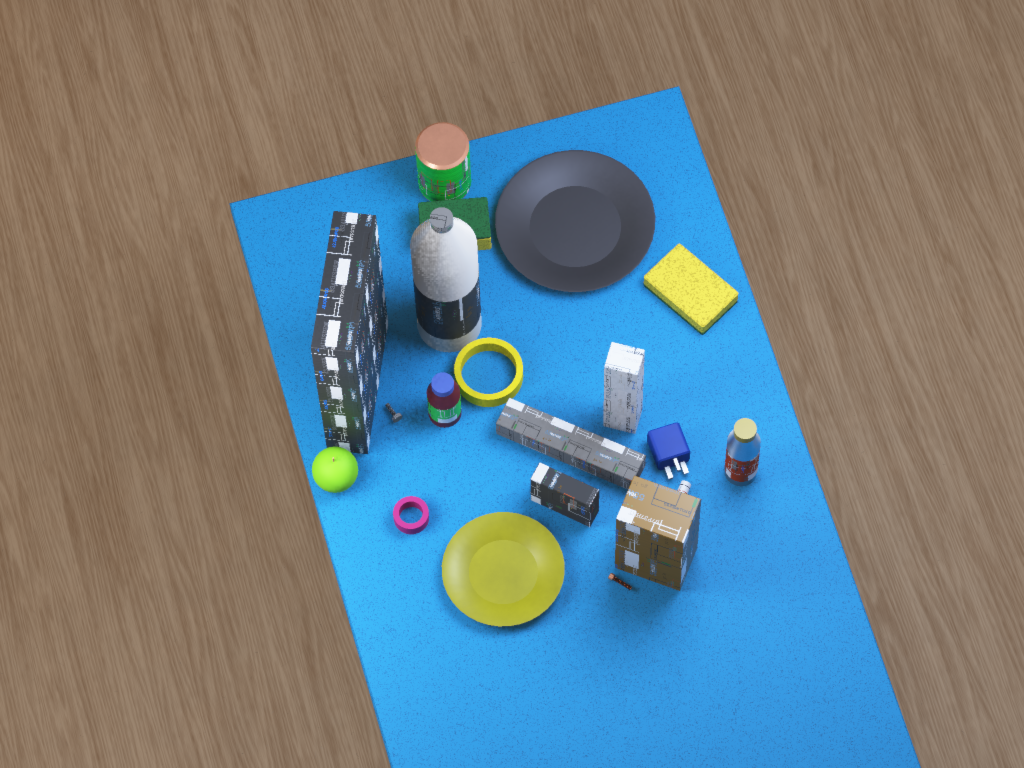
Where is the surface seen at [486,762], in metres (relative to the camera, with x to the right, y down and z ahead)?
(-0.033, 0.489, 4.555)

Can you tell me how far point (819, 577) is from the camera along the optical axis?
465.6cm

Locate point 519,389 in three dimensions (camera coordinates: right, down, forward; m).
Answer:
(0.010, 0.007, 4.777)

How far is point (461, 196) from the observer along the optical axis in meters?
4.892

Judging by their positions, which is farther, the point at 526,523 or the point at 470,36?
the point at 470,36

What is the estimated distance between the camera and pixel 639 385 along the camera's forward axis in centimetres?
464.0

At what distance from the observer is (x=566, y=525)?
4694 millimetres

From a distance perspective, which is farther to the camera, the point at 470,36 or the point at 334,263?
the point at 470,36

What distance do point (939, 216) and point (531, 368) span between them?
3.672ft

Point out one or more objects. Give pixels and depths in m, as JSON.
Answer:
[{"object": "bottle", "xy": [742, 453], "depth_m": 4.621}, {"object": "box", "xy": [657, 533], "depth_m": 4.506}]

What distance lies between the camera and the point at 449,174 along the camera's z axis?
4.818 metres

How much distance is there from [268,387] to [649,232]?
0.930 metres

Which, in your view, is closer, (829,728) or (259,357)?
(829,728)

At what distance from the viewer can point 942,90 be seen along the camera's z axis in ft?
18.895

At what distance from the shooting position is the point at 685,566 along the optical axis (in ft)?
15.132

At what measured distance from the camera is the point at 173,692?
534.1cm

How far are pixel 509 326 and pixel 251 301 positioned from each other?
900 millimetres

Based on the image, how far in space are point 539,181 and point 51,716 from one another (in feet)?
3.793
